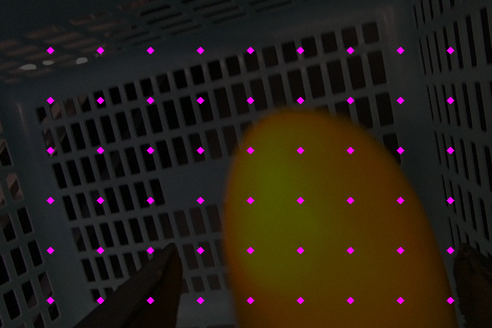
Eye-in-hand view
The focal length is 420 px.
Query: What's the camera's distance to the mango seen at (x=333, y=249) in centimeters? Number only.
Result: 8.3
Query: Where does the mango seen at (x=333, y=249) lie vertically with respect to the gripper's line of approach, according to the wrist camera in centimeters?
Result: up 1.3
